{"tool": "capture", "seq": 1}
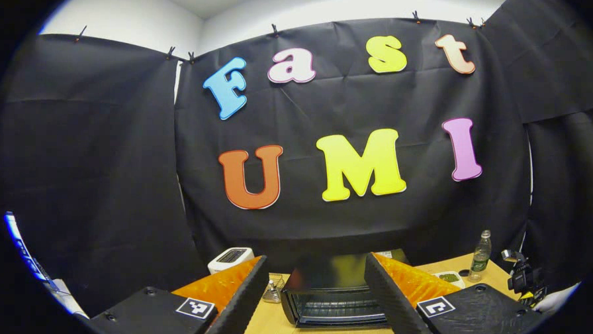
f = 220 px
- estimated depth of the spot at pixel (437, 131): 68.9 cm
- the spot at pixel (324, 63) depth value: 82.6 cm
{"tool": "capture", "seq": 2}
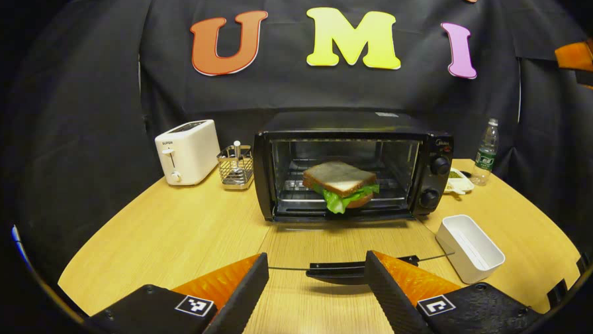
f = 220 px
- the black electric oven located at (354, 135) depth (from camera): 29.2 cm
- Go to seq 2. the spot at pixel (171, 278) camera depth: 24.2 cm
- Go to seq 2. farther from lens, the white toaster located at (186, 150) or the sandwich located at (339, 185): the white toaster
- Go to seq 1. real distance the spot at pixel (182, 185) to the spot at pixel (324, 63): 93.1 cm
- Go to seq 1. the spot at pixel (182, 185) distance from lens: 93.3 cm
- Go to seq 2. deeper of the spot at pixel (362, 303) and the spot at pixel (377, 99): the spot at pixel (377, 99)
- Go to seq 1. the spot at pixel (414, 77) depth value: 72.3 cm
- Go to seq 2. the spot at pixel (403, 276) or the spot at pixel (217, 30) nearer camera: the spot at pixel (403, 276)
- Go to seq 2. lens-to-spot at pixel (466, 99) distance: 57.8 cm
